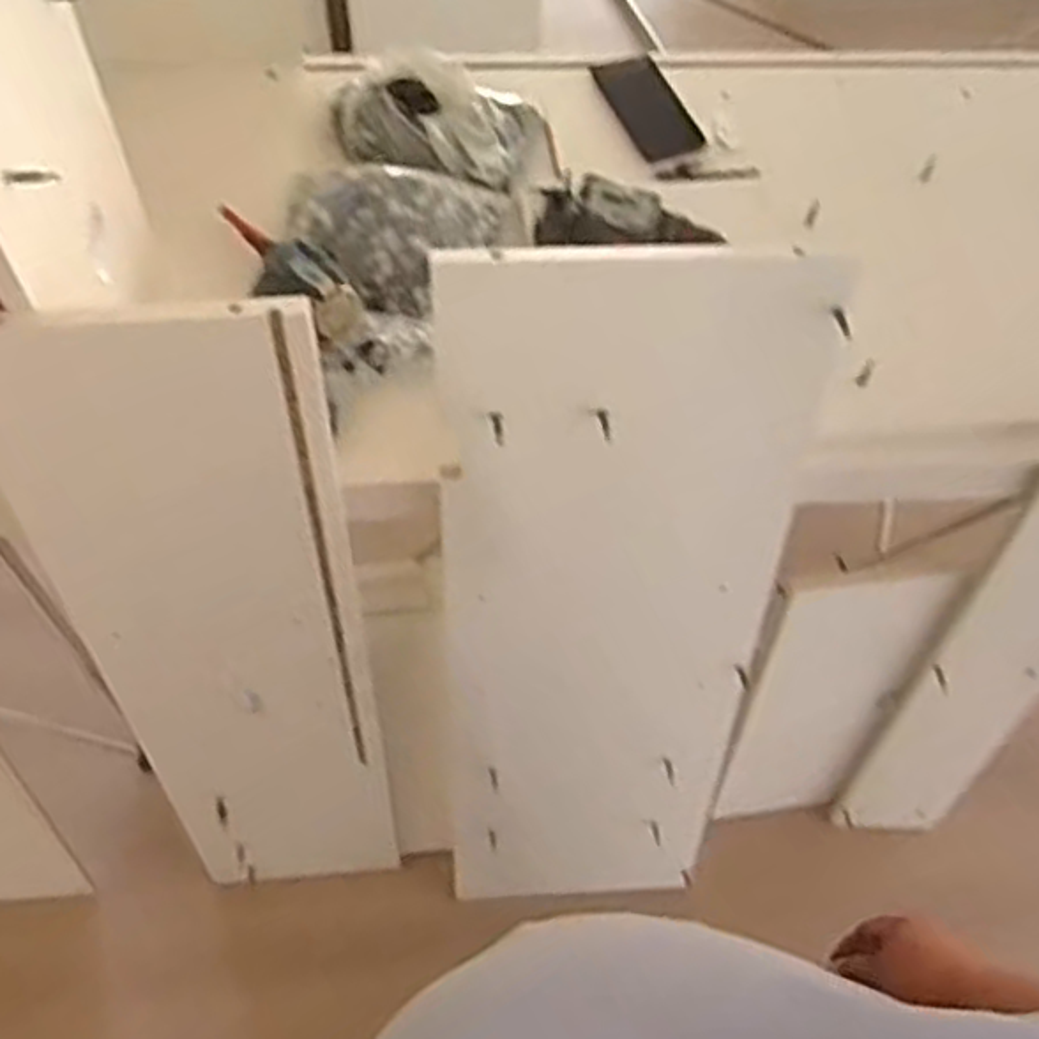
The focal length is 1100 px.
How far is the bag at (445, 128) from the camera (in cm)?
113.4
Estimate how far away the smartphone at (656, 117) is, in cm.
121.6
